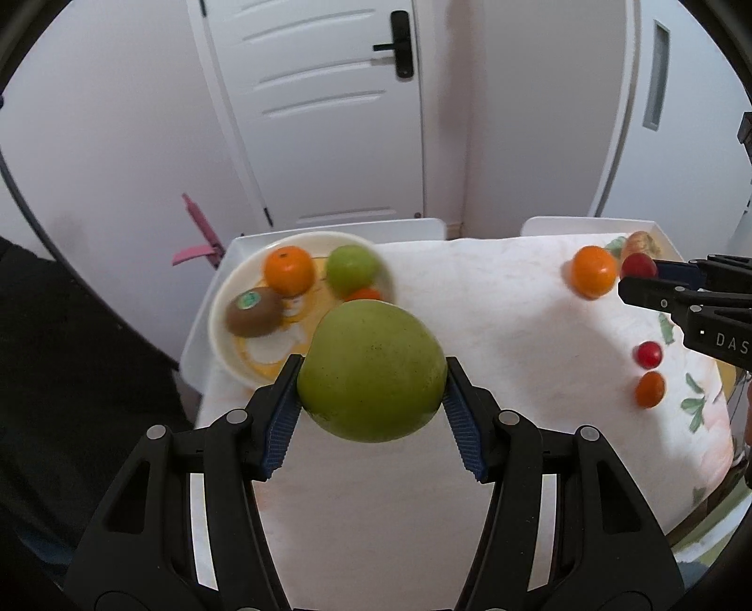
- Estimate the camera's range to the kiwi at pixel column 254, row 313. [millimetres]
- Approximately 257 millimetres.
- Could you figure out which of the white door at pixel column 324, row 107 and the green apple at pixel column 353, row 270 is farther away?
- The white door is farther.
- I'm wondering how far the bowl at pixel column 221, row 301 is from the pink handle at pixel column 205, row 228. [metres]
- Looks like 0.24 metres.
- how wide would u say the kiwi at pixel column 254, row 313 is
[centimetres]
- About 5 centimetres, judging by the image.
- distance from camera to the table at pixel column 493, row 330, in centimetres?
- Close to 26 centimetres.
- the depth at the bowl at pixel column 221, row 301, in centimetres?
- Its depth is about 28 centimetres.
